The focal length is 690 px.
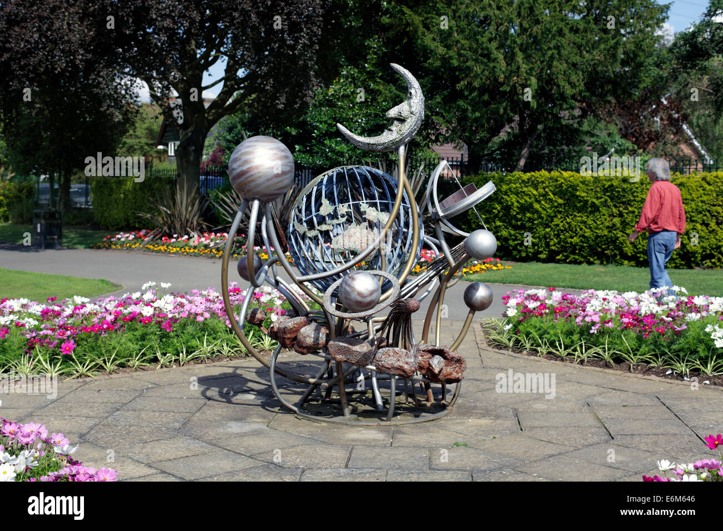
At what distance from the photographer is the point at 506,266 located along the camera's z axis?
14.1 meters

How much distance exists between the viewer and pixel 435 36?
55.5 ft

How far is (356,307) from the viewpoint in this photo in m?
4.05

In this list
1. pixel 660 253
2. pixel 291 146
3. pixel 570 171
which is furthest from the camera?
pixel 291 146

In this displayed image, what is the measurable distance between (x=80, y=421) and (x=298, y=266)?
71.6 inches

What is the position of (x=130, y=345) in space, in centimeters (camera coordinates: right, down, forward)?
(-208, 72, 620)

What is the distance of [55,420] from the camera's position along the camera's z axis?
15.2 ft

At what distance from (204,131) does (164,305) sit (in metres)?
14.1

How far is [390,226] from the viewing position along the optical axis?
4535 millimetres

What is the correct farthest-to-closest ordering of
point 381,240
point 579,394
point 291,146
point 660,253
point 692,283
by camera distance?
point 291,146
point 692,283
point 660,253
point 579,394
point 381,240

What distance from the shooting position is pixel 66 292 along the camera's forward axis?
10.6 m

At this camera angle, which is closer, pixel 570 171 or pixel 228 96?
pixel 570 171

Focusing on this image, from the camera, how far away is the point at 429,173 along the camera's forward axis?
17.6 meters

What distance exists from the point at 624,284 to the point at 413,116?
7.91 meters

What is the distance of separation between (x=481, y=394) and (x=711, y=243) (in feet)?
32.9

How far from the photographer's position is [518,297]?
768 centimetres

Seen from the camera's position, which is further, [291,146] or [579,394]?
[291,146]

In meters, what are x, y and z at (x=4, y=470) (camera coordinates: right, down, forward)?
(-1.47, 0.85, 2.84)

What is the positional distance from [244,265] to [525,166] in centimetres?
1407

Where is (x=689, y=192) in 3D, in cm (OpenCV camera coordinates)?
(650, -145, 1362)

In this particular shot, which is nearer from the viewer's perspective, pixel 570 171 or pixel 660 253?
pixel 660 253

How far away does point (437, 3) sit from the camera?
17.1 m
